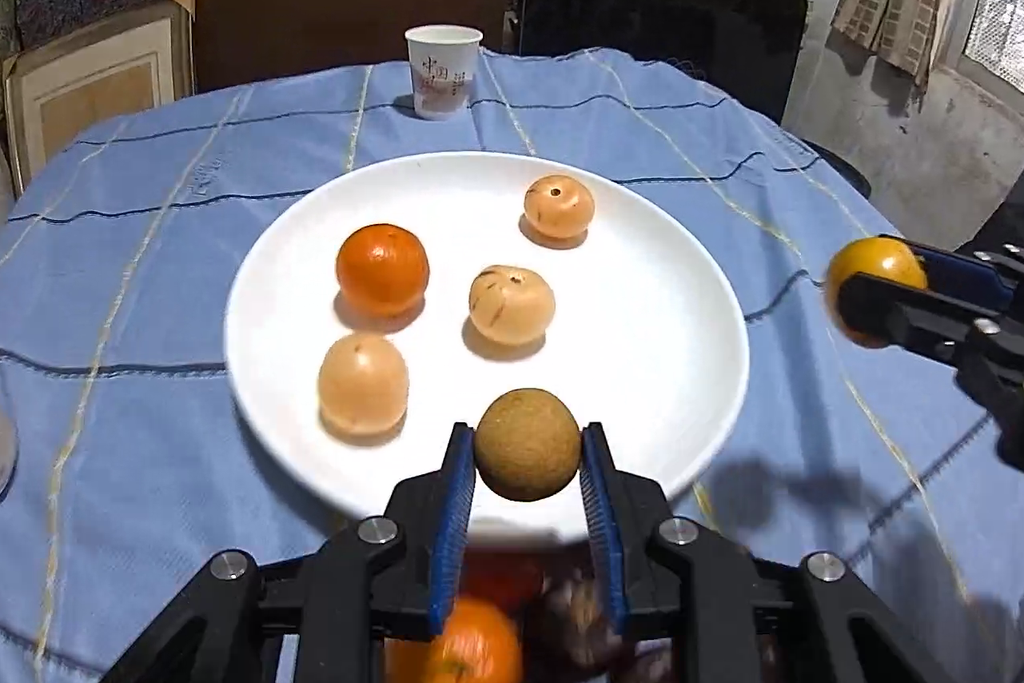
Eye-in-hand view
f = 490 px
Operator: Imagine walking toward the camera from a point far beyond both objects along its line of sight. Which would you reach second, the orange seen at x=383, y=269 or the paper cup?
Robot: the orange
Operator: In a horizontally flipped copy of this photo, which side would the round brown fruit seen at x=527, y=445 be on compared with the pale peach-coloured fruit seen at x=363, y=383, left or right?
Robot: left
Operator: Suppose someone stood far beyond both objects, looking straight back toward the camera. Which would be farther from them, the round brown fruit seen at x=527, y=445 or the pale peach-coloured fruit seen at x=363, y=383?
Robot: the round brown fruit
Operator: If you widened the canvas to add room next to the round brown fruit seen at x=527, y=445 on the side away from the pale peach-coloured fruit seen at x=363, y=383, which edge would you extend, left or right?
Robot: right
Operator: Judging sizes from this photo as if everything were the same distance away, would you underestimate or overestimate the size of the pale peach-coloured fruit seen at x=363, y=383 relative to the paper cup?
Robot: overestimate
